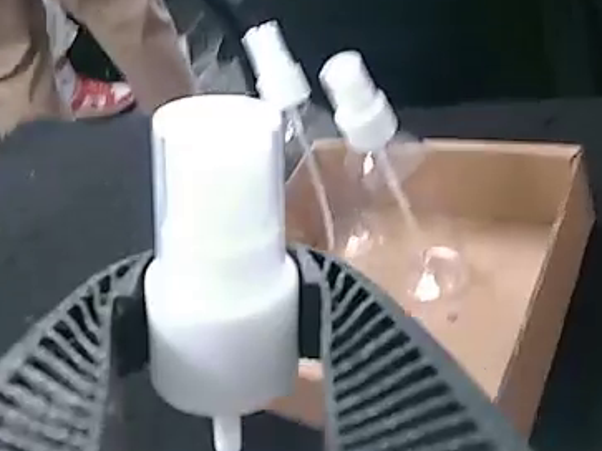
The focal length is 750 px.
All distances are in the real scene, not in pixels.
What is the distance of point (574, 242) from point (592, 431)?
85 mm

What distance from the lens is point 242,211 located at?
0.368 feet

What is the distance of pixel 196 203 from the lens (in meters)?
0.111

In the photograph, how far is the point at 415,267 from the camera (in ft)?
1.297

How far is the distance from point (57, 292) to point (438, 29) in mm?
400

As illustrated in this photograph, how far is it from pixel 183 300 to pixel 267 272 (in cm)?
1.4

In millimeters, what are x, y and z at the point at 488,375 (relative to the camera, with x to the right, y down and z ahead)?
(82, 65, 338)

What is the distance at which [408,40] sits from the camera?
2.250 ft

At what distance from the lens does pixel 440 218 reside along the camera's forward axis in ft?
1.324

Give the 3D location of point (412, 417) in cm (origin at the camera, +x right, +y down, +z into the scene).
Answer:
(1.3, 2.3, 9.4)

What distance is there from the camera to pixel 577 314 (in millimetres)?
345

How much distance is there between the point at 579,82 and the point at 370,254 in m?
0.390

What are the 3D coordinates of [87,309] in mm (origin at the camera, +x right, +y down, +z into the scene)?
(-32, 13, 114)

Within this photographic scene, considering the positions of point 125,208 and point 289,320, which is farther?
point 125,208

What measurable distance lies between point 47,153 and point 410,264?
0.394m

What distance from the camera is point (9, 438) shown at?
9.0 cm

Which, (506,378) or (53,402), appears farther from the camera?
(506,378)

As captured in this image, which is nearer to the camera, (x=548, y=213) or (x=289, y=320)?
(x=289, y=320)

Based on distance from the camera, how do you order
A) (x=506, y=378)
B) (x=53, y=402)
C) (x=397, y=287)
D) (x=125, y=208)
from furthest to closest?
(x=125, y=208) > (x=397, y=287) > (x=506, y=378) > (x=53, y=402)

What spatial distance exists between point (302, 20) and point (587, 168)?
37.4 cm

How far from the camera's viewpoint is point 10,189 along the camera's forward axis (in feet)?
2.081

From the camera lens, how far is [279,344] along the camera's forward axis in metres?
0.123

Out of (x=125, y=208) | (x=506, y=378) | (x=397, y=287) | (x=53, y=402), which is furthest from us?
(x=125, y=208)
